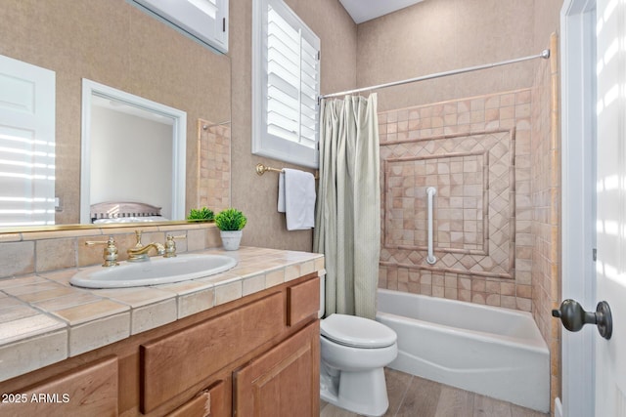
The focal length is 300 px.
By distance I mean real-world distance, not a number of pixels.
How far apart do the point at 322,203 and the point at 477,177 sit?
127 centimetres

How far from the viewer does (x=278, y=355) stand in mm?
1034

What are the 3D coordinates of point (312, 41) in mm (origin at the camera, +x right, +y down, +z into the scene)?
(-4, -1239, 2258)

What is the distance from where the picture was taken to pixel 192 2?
1400 millimetres

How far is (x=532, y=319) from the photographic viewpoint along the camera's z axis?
2131mm

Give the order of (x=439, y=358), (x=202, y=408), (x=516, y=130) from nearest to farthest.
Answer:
(x=202, y=408), (x=439, y=358), (x=516, y=130)

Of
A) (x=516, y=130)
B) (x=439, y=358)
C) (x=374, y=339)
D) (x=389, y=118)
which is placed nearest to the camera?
(x=374, y=339)

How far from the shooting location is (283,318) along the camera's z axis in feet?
3.50

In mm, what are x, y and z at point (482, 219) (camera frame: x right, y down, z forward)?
(1347, 85, 2418)

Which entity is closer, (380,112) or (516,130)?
(516,130)

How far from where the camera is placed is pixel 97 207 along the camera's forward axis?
3.59ft

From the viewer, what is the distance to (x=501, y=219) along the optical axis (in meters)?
2.36

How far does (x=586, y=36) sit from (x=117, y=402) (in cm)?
208

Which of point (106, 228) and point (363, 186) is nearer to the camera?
point (106, 228)

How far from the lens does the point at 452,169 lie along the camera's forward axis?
8.28ft

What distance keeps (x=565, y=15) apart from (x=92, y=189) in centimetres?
211

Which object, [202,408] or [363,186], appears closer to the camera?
[202,408]

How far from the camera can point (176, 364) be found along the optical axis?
0.69 m

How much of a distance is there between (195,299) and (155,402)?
219mm

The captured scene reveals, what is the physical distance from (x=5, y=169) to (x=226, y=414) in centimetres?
95

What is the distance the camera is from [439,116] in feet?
8.46

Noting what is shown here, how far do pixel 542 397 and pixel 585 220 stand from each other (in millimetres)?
1060

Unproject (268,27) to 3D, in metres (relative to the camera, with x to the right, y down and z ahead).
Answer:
(-0.27, -1.10, 1.85)
